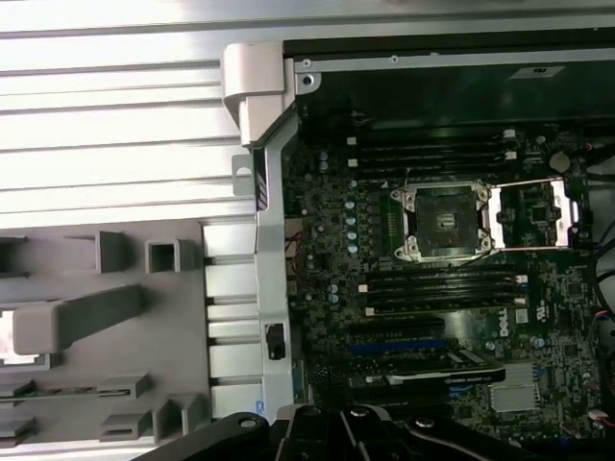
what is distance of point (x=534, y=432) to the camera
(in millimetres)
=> 360 mm.
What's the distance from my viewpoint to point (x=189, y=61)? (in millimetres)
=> 384 mm.
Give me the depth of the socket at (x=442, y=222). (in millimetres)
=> 360 mm.
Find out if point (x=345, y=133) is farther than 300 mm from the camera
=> Yes.
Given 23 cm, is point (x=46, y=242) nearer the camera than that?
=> No.
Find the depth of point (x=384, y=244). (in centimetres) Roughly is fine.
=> 36 cm.
